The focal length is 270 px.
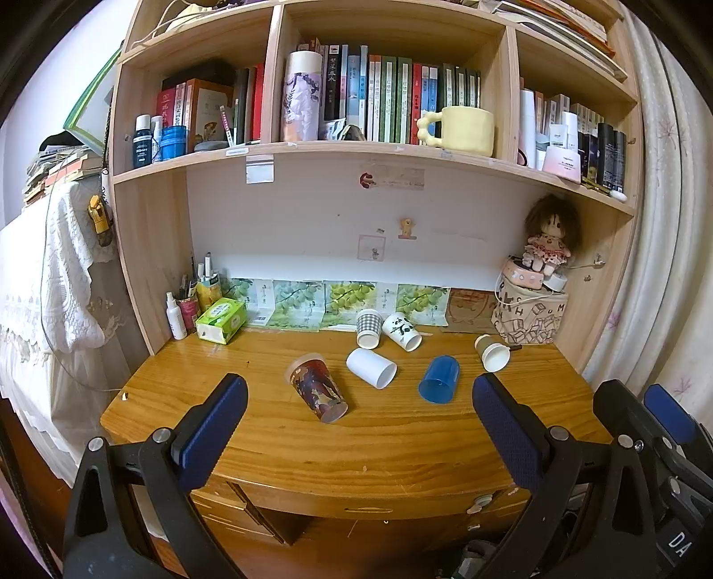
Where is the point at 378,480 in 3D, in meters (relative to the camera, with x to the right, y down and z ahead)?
(0.032, 0.278, 0.347)

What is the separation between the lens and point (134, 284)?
1.570 feet

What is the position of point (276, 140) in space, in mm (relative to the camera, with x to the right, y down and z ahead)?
(-127, -248, 366)

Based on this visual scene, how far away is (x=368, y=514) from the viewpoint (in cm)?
38.7

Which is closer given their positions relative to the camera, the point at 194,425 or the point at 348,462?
the point at 194,425

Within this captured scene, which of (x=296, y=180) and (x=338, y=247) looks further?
(x=338, y=247)

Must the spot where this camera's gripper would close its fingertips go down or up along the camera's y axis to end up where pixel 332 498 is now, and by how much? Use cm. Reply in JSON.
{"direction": "down", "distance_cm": 26.2}

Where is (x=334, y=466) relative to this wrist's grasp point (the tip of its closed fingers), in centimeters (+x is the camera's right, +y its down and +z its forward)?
(-3.5, 23.0, 23.9)

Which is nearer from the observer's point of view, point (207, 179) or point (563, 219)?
point (563, 219)

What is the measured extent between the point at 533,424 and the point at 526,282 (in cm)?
68.6

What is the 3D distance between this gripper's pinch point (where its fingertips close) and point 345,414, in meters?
0.384

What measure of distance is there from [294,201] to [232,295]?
358 mm

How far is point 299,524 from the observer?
0.742 metres

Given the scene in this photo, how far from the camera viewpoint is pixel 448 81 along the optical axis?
392 millimetres

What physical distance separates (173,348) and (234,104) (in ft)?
2.045

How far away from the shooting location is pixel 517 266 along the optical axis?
0.638 metres

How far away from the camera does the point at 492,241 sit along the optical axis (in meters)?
0.694

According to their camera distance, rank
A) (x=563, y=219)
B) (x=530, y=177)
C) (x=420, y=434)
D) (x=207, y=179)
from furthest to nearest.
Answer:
(x=207, y=179)
(x=563, y=219)
(x=420, y=434)
(x=530, y=177)

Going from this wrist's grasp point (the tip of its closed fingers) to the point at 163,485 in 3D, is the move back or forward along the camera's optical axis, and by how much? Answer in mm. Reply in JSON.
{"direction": "back", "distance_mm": 86}

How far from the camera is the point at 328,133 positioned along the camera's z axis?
39.4cm

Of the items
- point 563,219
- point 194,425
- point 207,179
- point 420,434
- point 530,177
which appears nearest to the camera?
point 194,425

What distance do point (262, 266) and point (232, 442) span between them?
1.652ft

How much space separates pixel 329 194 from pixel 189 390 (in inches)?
22.48

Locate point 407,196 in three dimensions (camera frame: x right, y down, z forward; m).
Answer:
(0.127, -0.258, 0.656)

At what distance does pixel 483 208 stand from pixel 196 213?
2.674 ft

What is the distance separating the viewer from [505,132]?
1.107 feet

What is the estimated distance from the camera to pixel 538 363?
0.594m
